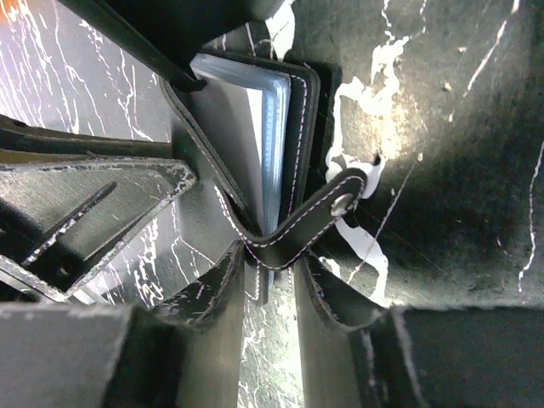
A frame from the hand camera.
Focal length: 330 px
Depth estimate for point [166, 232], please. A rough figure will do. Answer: Approximately 23 centimeters.
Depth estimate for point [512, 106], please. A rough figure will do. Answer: Approximately 8 centimeters.
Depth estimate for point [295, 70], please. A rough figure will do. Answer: Approximately 11 centimeters.
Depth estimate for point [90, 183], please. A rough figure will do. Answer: Approximately 14 centimeters.
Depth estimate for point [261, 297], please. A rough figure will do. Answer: Approximately 17 centimeters.
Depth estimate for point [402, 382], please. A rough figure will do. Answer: Approximately 4 centimeters.
